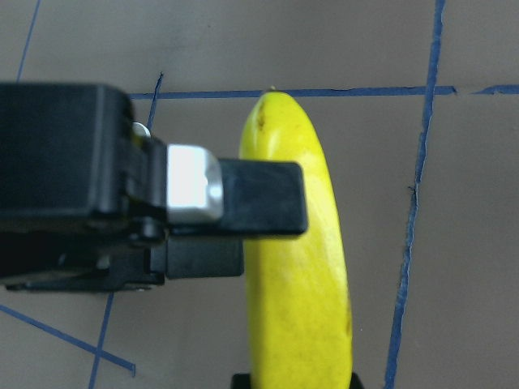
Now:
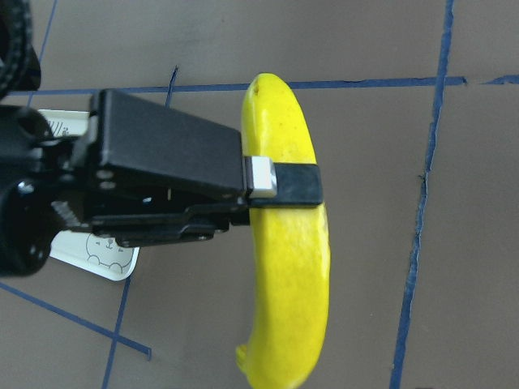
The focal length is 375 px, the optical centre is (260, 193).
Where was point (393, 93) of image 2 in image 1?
[382, 102]
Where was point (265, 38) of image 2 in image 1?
[252, 45]
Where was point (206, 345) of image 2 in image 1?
[192, 361]
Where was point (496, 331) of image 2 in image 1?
[489, 347]
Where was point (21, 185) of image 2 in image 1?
out of view
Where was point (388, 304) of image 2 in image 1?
[378, 319]
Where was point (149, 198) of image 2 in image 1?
moved
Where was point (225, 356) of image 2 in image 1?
[211, 372]
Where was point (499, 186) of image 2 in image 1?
[491, 198]
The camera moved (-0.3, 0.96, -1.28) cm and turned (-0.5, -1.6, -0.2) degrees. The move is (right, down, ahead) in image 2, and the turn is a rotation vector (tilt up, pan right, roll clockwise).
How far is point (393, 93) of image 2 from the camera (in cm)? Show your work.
In image 1: (382, 102)
Lens distortion: small
Corrected for the turn = (382, 102) rotated by (0.5, 1.6, 0.2) degrees = (394, 98)
Disparity in y = 98 - 93 = 5 px, too small to triangulate
Depth by eye ≈ 43.8 cm
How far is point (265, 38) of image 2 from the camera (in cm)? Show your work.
In image 1: (252, 45)
Lens distortion: small
Corrected for the turn = (252, 45) rotated by (0.5, 1.6, 0.2) degrees = (263, 41)
Disparity in y = 41 - 38 = 3 px, too small to triangulate
Depth by eye ≈ 54.0 cm
